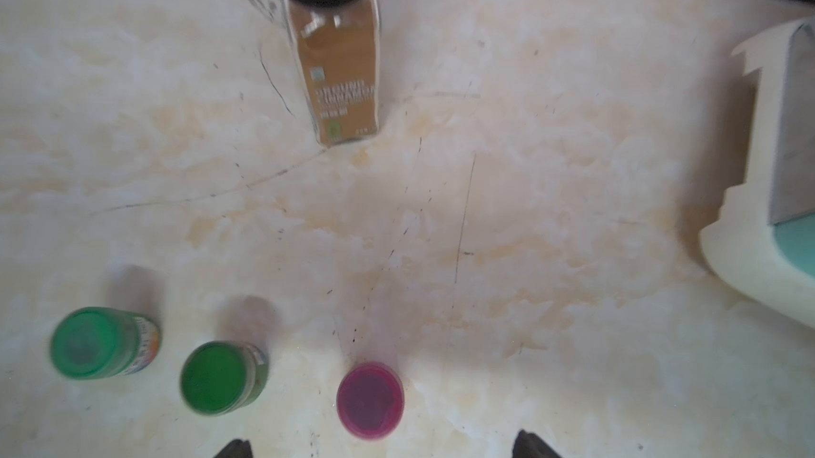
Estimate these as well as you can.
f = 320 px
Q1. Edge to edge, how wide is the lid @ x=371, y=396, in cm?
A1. 3.2 cm.

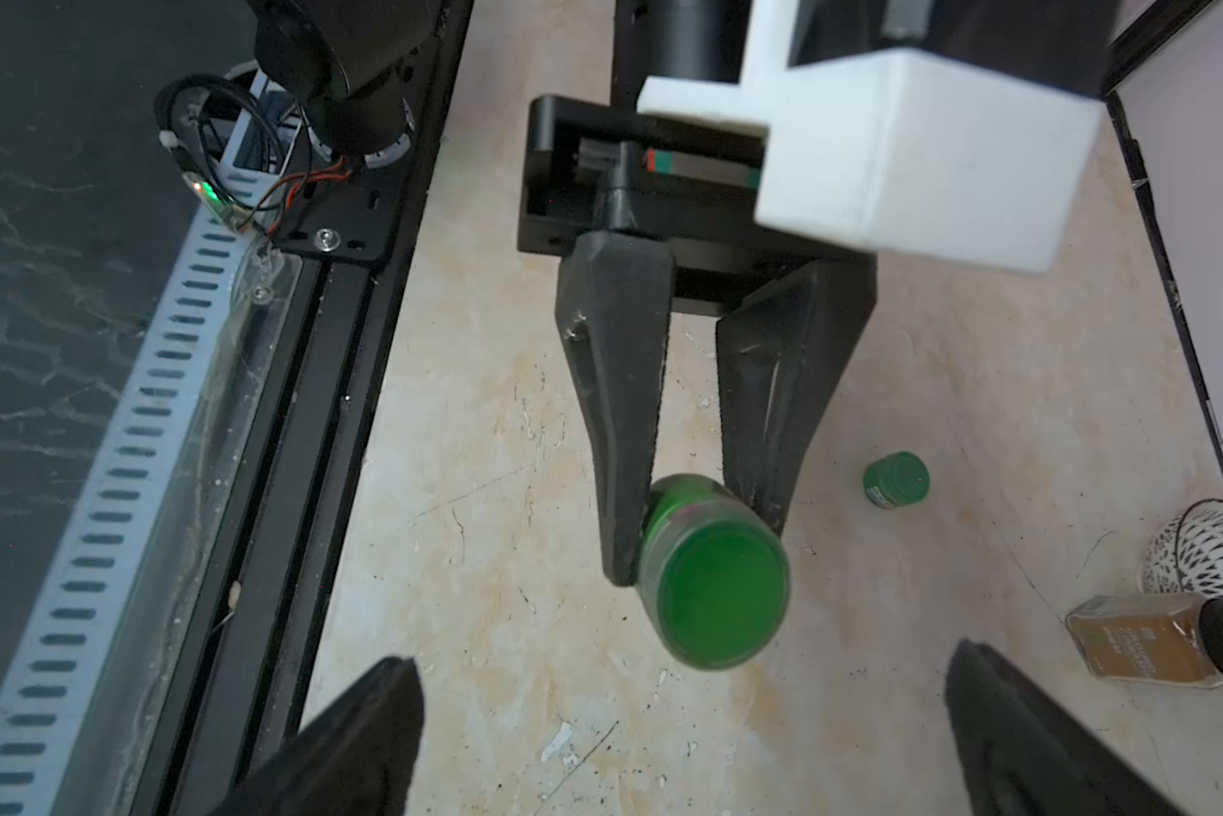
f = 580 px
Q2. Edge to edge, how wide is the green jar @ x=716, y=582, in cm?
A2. 3.5 cm.

